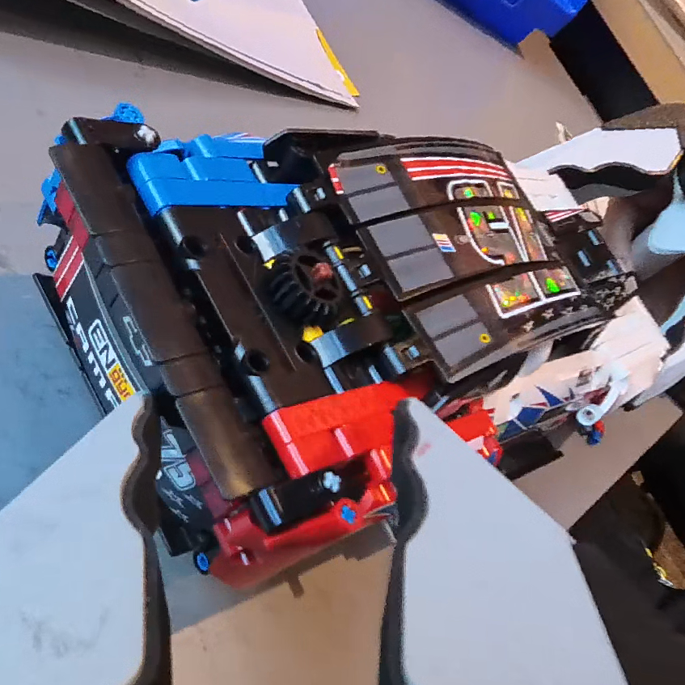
[request] What's the depth to the point at (46,682) (mm)? Reply in plain English.
[reply] It's about 63 millimeters away.
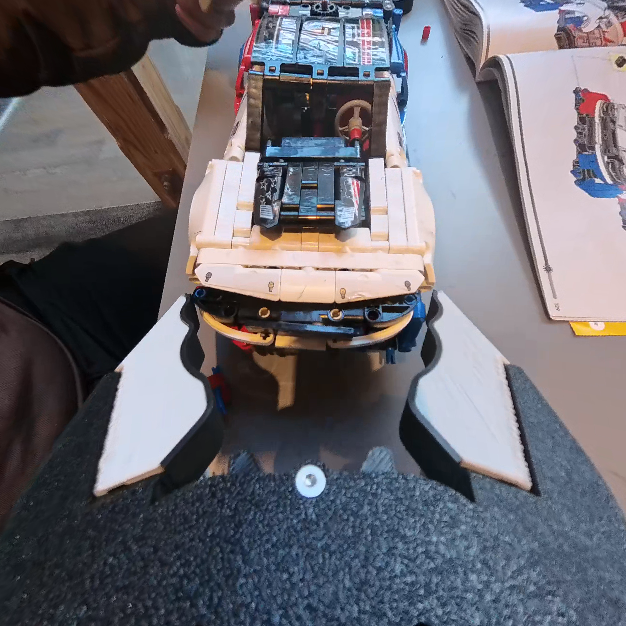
[request] What's the depth to the point at (310,4) (mm)? Reply in plain English.
[reply] It's about 170 millimeters away.
